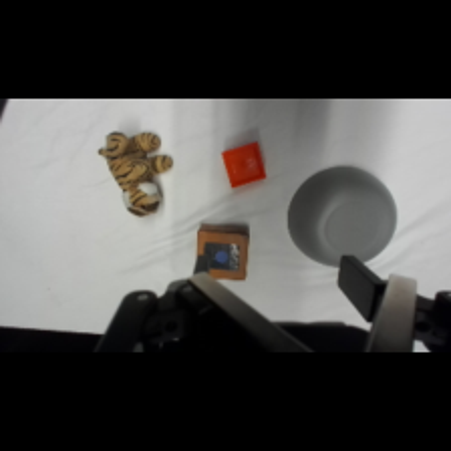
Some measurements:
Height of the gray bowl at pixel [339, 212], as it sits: 6.7 centimeters.
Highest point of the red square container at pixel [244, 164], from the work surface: 5.1 centimeters.
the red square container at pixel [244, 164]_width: 5.5 centimeters.
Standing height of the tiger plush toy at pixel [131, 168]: 6.2 centimeters.
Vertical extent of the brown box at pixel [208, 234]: 3.6 centimeters.
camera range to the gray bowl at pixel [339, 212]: 36.6 centimeters.
